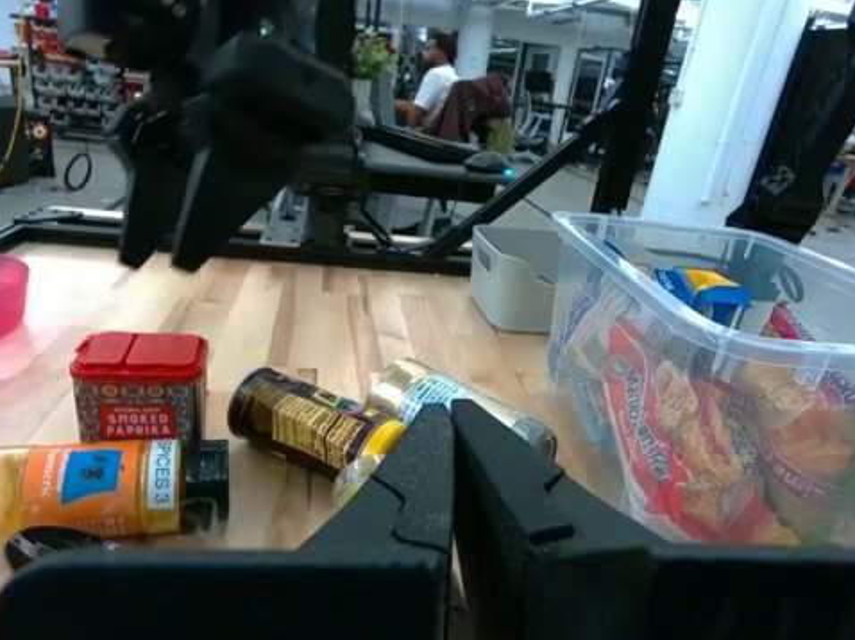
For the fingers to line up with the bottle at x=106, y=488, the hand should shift 15 cm to the left.
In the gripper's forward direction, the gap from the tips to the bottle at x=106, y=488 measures 13 cm.
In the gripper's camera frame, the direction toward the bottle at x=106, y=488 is down.
